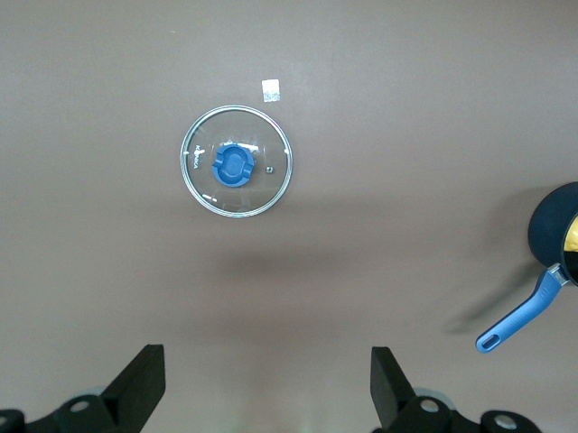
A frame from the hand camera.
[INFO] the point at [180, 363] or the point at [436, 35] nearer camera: the point at [436, 35]
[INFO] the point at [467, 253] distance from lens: 59.3cm
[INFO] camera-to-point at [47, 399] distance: 64.5cm
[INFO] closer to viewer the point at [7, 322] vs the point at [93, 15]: the point at [93, 15]
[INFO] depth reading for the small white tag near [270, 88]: 52.1cm
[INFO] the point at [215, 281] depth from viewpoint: 59.5cm
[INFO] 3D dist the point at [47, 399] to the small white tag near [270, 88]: 68.8cm
